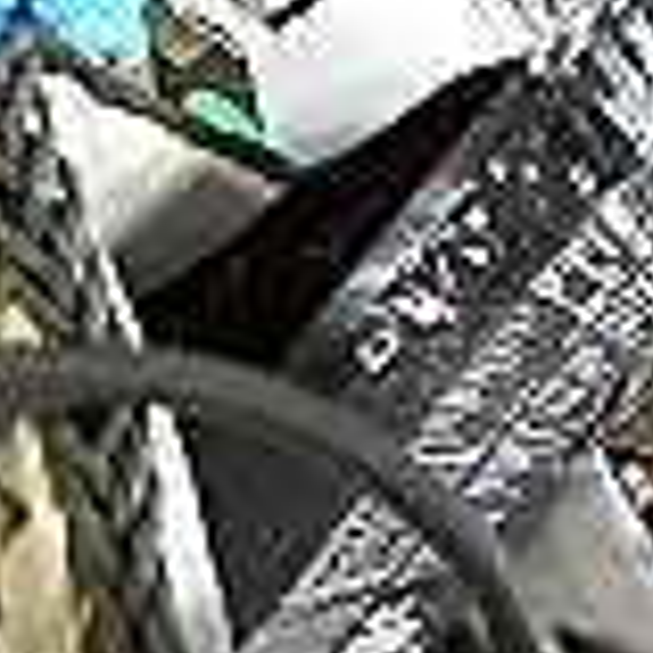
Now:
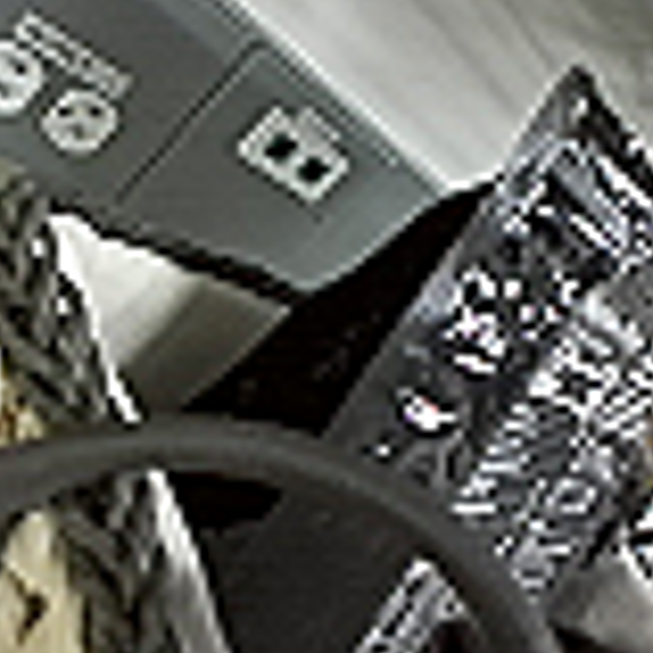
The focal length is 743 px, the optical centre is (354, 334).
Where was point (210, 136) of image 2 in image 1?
out of view
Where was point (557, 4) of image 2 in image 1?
out of view
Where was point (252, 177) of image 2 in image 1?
out of view
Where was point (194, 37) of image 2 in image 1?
out of view
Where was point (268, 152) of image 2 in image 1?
out of view
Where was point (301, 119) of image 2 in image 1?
out of view
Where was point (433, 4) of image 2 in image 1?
out of view
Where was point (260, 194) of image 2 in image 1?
out of view
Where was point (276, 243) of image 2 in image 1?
out of view
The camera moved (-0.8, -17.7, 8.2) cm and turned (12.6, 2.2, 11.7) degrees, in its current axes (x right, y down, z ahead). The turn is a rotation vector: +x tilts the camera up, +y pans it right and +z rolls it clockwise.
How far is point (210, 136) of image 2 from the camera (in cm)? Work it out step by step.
Same point in image 1: out of view, so can't triangulate
Depth: about 40.9 cm
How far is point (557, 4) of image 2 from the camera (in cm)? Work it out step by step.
Same point in image 1: out of view, so can't triangulate
Depth: about 49.3 cm
